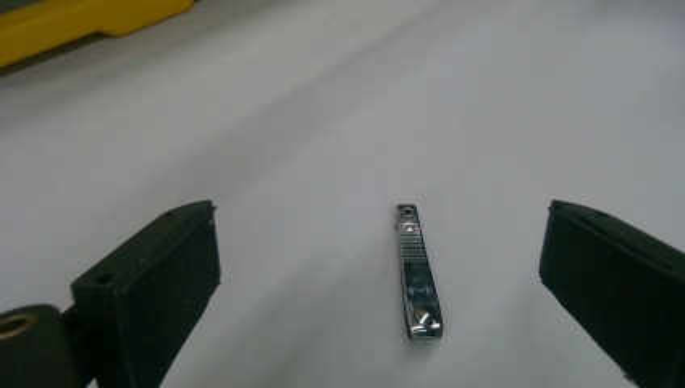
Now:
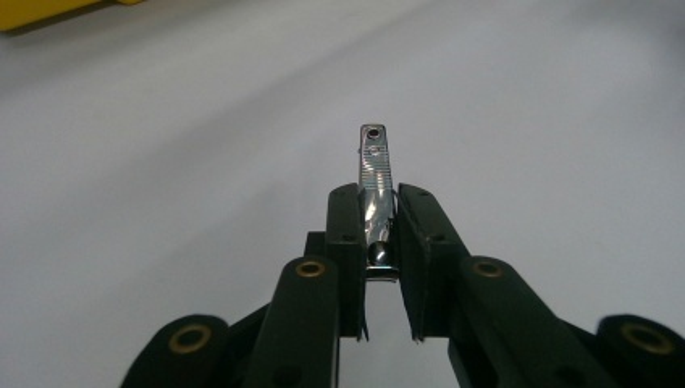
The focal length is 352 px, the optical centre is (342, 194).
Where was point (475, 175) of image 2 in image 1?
[510, 184]
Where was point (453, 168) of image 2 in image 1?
[483, 179]
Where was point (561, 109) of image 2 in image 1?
[594, 103]
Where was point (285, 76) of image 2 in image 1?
[287, 95]
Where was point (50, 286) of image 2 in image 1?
hidden
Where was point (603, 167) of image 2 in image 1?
[655, 163]
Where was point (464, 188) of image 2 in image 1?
[499, 200]
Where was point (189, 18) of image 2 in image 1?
[183, 45]
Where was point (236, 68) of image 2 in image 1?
[234, 91]
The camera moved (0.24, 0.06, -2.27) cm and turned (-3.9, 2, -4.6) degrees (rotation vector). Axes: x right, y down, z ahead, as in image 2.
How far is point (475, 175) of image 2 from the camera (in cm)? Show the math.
Match in image 1: (510, 184)
Lens distortion: small
Without the rotation = (510, 184) rotated by (3.9, -2, 4.6) degrees = (497, 173)
Disparity in x = 497 - 475 = 22 px
Pixels from centre = 497 - 342 = 155 px
Depth = (focal length * move right - pixels from centre * move ahead) / disparity = (352 * 0.24 - 155 * (-2.27)) / 22 = (84.48 - (-351.85)) / 22 = 436.33 / 22 = 19.8 cm
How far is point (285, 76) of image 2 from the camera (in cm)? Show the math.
Match in image 1: (287, 95)
Lens distortion: small
Without the rotation = (287, 95) rotated by (3.9, -2, 4.6) degrees = (282, 63)
Disparity in y = 63 - 76 = -13 px
Pixels from centre = 63 - 194 = -131 px
Depth = (focal length * move down - pixels from centre * move ahead) / disparity = (352 * 0.06 - (-131) * (-2.27)) / (-13) = (21.12 - 297.37) / (-13) = -276.25 / (-13) = 21.2 cm
